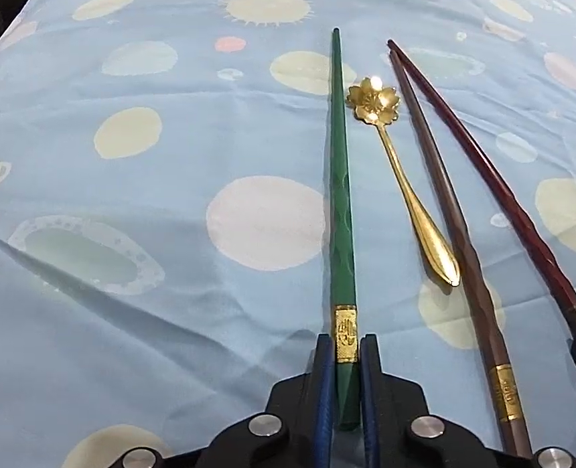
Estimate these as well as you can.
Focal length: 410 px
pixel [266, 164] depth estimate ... 17 cm.
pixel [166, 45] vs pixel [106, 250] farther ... Pixel [166, 45].
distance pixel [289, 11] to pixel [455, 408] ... 27 cm.
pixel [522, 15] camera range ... 32 cm.
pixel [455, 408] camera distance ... 12 cm.
